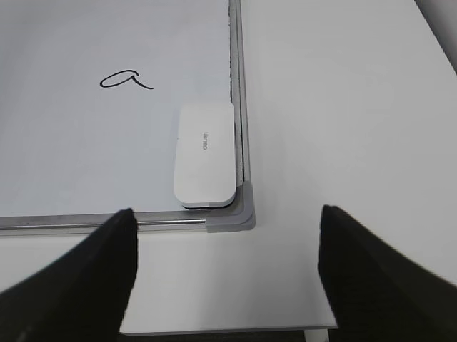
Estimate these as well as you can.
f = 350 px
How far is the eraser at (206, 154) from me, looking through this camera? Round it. About 35 cm.
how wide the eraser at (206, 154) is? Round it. Looks like 6 cm.
